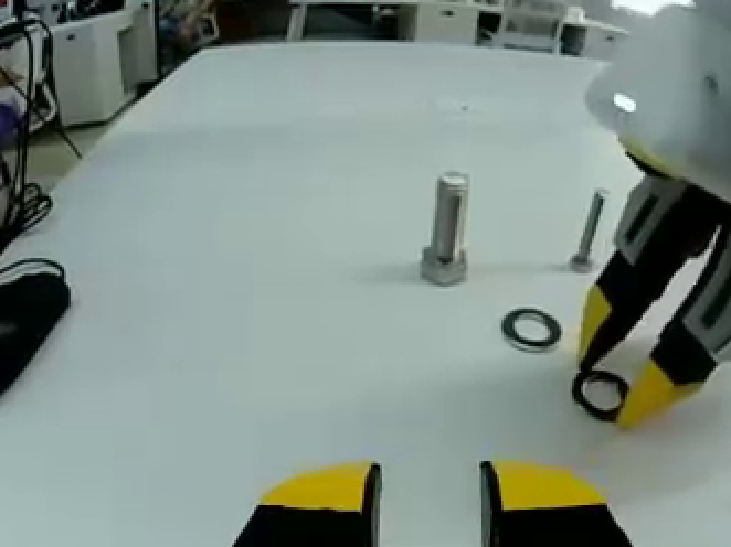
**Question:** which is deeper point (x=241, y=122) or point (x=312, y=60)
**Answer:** point (x=312, y=60)

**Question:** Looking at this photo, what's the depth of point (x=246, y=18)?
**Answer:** 4423 millimeters

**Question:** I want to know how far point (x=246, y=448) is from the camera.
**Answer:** 200 millimeters

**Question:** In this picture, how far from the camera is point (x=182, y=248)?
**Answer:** 327 millimeters

